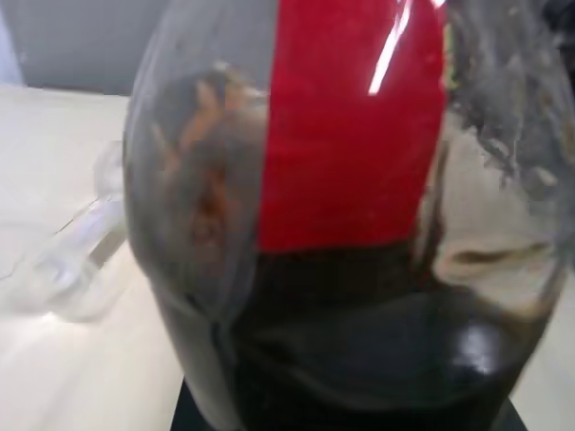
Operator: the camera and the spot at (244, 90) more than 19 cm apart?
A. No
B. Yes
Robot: A
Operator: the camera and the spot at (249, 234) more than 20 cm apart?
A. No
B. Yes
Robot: A
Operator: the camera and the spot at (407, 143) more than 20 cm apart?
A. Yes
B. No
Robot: B
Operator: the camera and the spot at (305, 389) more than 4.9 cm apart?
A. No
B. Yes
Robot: B
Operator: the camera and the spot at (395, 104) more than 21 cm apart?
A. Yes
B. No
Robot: B
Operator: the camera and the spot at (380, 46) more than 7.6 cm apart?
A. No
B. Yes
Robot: B
